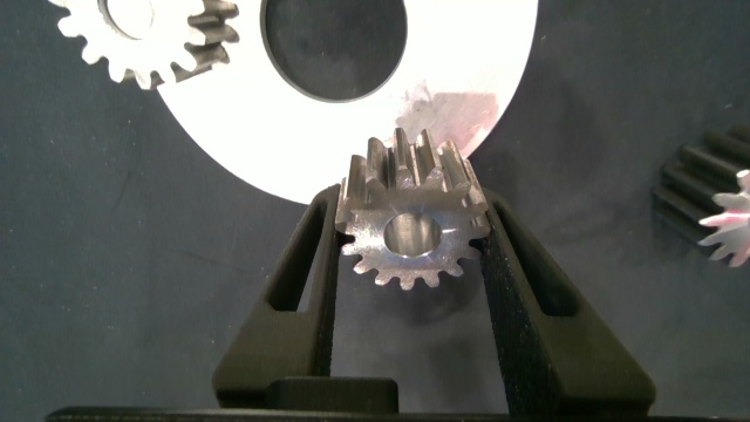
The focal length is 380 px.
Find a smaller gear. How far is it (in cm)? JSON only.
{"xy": [408, 235], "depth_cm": 11.2}
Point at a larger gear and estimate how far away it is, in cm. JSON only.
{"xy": [727, 201], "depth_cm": 13.8}
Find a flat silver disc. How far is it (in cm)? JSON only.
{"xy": [504, 59], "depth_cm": 13.6}
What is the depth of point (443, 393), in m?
0.232
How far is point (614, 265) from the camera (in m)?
0.189
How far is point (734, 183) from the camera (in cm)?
13.9
